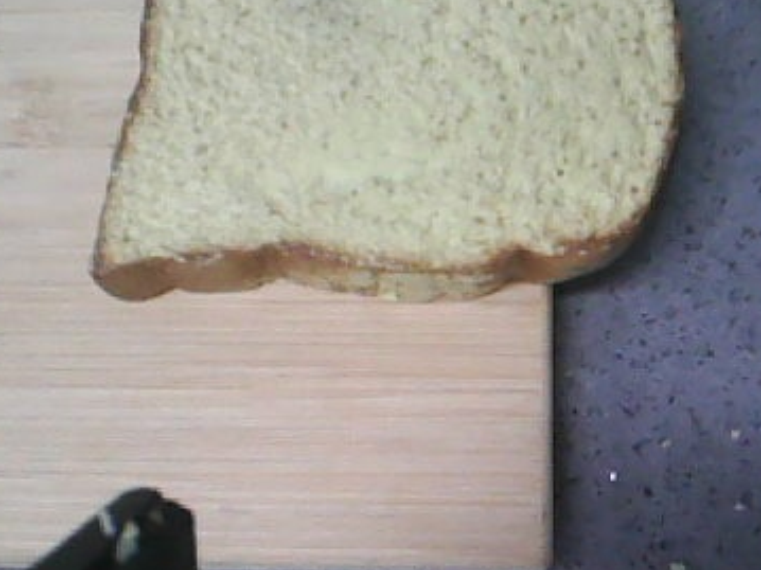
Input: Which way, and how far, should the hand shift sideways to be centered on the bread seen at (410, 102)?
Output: 2.0 cm left
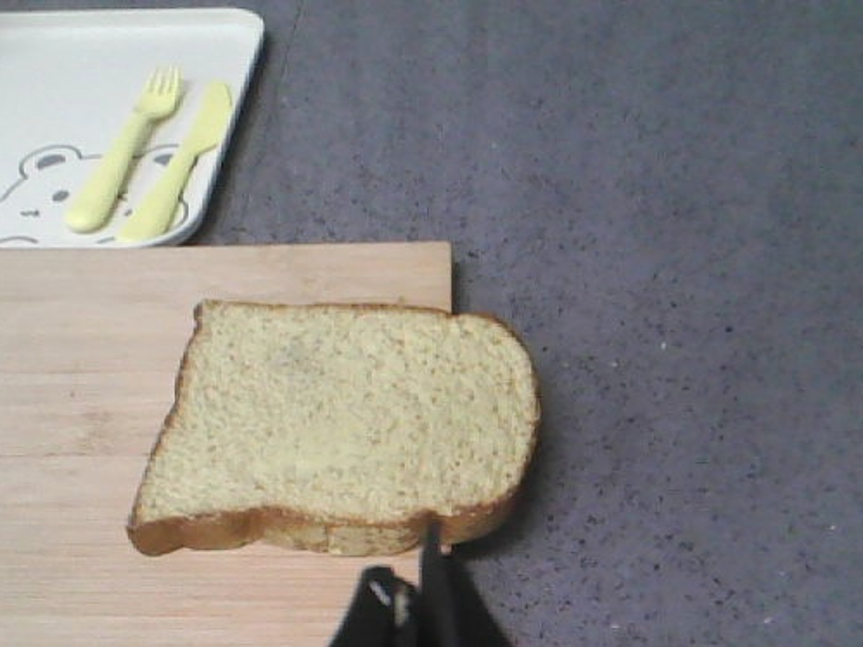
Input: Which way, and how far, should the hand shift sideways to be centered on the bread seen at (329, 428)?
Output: 3.1 cm left
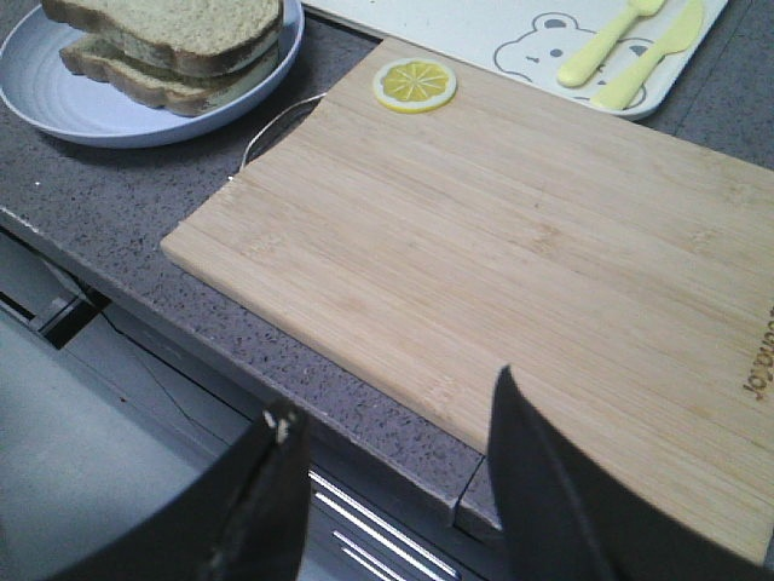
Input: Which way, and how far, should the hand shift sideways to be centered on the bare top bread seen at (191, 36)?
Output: 13.3 cm left
